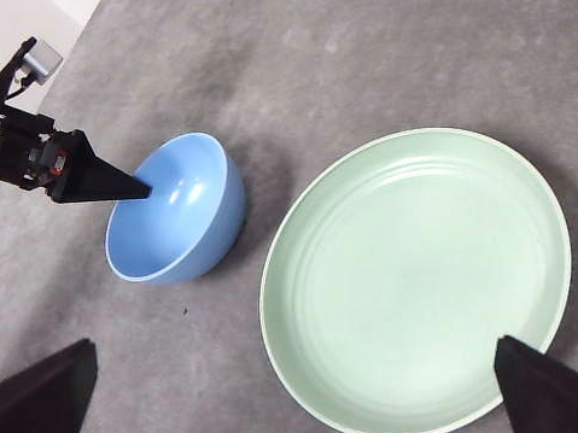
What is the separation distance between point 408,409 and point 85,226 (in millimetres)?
423

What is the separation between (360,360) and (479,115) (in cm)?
18.4

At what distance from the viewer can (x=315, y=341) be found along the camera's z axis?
1.178 feet

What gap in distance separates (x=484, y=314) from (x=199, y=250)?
20.0 cm

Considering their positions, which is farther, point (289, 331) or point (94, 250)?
point (94, 250)

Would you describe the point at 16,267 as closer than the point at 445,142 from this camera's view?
No

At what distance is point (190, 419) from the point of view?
15.72 inches

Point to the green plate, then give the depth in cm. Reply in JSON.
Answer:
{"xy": [418, 280], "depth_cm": 34.0}

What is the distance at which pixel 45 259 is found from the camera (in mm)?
613

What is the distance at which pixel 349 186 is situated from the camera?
15.36 inches

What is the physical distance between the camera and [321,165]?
1.435 feet

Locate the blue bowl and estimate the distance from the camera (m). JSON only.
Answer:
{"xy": [184, 220], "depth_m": 0.490}

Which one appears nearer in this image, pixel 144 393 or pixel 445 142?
pixel 445 142

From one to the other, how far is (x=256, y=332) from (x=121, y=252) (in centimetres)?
14.0

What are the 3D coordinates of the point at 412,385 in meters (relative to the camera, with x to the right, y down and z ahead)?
(0.071, 0.098, 0.313)

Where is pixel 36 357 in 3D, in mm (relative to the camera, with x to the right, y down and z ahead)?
(-248, 139, 540)

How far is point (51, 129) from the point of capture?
43.9 centimetres

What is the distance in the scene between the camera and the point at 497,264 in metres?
0.317

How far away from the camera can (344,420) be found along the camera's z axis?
0.308m
